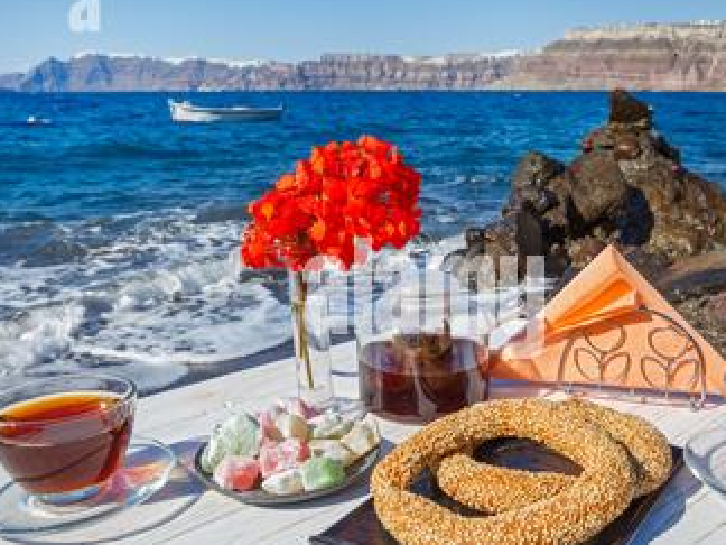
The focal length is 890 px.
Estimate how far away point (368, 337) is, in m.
0.654
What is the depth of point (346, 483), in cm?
53.7
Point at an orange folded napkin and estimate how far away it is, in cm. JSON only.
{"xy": [612, 337], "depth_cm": 68.4}
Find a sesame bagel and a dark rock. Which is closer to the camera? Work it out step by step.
Sesame bagel: at (534, 499), depth ≈ 49.2 cm
Dark rock: at (617, 196), depth ≈ 367.7 cm
Compare the depths: 49.2 < 367.7
Closer: sesame bagel
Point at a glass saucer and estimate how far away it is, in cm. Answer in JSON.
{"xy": [48, 519], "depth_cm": 51.2}
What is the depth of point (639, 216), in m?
3.741
